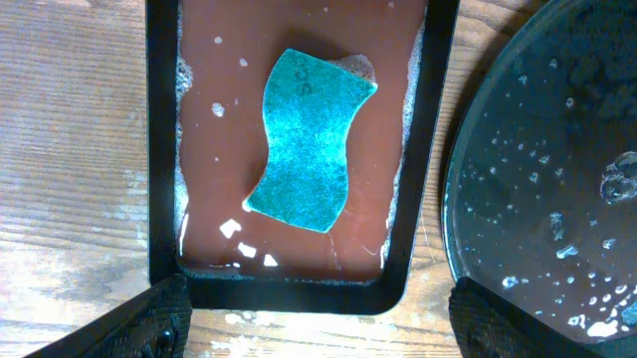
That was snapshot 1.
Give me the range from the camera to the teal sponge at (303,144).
approximately 22.2 centimeters

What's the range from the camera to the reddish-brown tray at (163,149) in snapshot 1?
approximately 22.7 centimeters

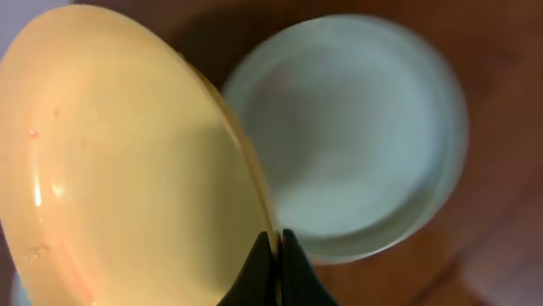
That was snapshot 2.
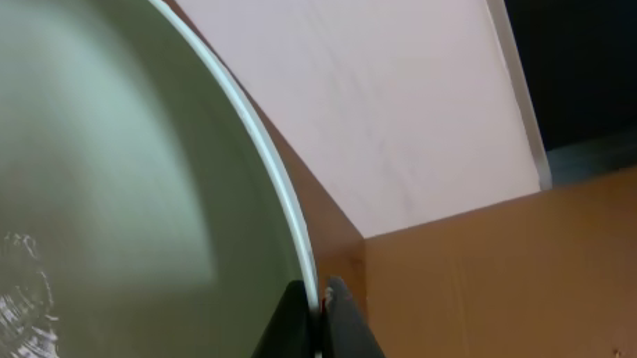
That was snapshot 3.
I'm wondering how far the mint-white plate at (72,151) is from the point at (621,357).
approximately 72.8 centimeters

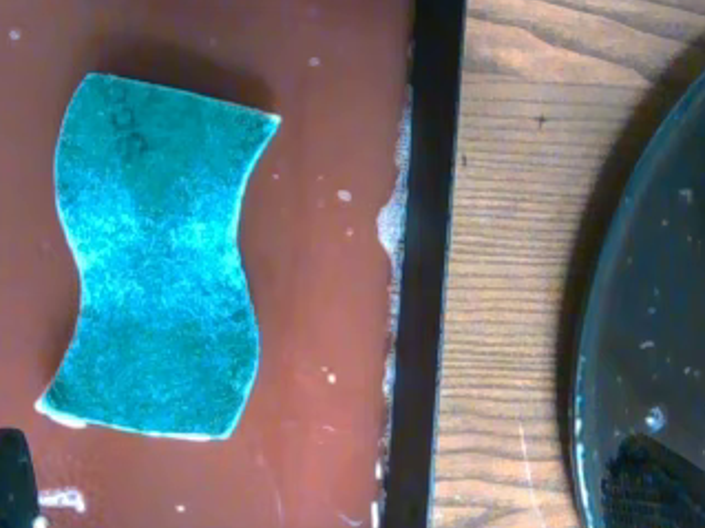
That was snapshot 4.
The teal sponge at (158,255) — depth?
approximately 23.8 centimeters

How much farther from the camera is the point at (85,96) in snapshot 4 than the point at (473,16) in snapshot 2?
4.4 centimeters

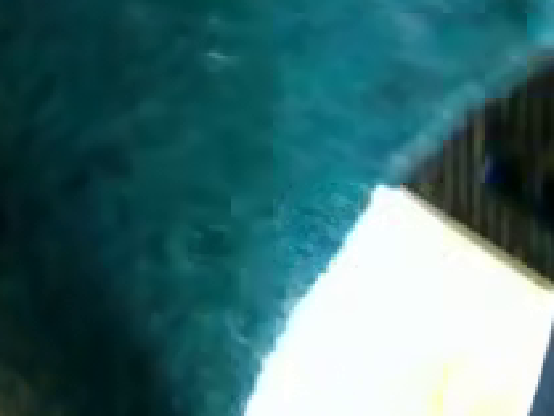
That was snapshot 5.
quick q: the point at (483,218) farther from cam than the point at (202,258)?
yes

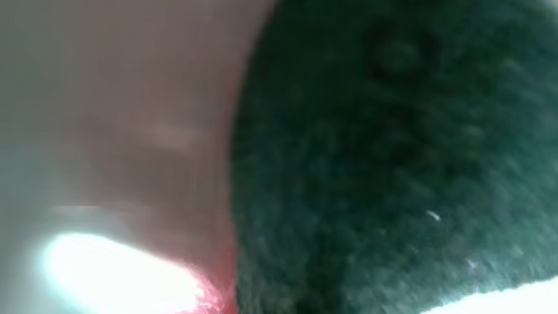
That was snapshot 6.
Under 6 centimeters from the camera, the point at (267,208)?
no

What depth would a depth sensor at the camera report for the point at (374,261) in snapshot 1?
approximately 27.9 centimeters

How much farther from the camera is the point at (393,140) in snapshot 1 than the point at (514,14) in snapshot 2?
7.7 centimeters

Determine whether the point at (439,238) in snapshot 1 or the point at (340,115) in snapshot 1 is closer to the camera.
the point at (340,115) in snapshot 1

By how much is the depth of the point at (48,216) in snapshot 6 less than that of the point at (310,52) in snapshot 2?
12.8 centimeters

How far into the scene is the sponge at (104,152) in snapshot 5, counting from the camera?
approximately 8.2 centimeters

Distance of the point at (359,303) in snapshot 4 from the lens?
approximately 28.2 centimeters

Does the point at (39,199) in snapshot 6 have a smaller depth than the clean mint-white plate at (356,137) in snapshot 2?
yes

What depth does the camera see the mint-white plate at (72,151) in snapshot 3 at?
approximately 12.4 centimeters

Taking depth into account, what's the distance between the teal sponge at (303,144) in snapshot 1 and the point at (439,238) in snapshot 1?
approximately 15.3 centimeters

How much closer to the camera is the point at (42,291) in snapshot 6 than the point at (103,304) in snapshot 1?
16.4 centimeters

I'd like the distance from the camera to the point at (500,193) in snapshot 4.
approximately 29.7 centimeters

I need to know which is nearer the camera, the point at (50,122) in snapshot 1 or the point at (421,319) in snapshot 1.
the point at (50,122) in snapshot 1

